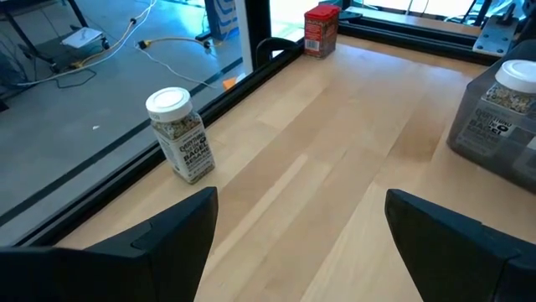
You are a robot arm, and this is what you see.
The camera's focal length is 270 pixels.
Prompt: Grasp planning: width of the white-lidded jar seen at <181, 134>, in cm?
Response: 5.2

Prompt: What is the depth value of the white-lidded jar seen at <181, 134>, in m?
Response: 0.285

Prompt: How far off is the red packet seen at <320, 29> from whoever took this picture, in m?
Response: 0.492

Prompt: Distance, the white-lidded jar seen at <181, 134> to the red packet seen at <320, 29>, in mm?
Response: 345

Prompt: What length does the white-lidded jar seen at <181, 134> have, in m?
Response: 0.113

